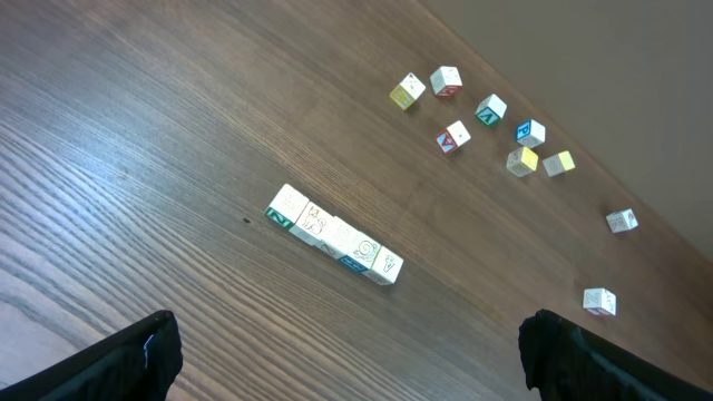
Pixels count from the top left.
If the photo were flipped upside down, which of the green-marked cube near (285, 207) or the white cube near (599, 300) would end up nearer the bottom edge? The green-marked cube.
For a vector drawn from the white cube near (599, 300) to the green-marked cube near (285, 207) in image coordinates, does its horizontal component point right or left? Left.
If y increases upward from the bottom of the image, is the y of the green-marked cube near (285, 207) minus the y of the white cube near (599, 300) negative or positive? Positive.
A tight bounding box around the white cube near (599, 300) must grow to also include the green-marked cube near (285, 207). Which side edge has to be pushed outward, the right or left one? Left.
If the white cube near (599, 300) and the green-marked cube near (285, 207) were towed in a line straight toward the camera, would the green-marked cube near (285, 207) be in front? Yes.
